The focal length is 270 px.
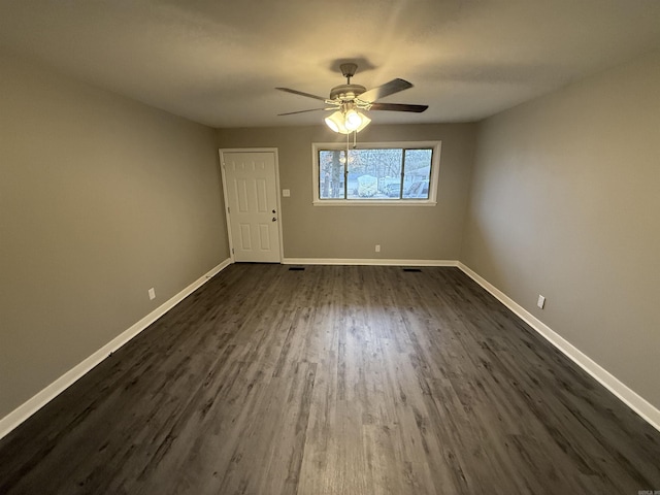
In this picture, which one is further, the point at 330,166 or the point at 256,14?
the point at 330,166

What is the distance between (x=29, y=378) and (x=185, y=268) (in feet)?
6.41

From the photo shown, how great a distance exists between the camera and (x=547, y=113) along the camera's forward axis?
273 centimetres

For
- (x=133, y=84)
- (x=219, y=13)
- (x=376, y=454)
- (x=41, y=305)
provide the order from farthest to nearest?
1. (x=133, y=84)
2. (x=41, y=305)
3. (x=376, y=454)
4. (x=219, y=13)

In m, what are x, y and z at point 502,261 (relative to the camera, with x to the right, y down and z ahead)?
(2.26, 0.18, 3.55)

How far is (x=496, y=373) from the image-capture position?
89.3 inches

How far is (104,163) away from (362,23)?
247 centimetres

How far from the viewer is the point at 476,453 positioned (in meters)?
1.62

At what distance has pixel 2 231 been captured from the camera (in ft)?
5.62

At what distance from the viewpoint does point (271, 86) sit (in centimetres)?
242

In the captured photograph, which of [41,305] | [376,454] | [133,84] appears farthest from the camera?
[133,84]

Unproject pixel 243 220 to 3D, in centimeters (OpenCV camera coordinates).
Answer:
(-156, -49, 492)

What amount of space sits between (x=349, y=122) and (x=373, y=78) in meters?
0.55

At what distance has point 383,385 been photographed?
7.07 ft

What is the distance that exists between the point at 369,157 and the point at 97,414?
4480mm

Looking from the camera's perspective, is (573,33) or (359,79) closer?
(573,33)

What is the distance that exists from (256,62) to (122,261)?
2230 mm

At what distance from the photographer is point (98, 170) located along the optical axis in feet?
7.87

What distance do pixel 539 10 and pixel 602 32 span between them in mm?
560

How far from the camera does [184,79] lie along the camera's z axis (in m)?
2.23

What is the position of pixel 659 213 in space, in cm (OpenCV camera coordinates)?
(214, -22, 177)

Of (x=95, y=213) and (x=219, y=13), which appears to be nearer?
(x=219, y=13)

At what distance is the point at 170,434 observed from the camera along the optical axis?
5.72 ft
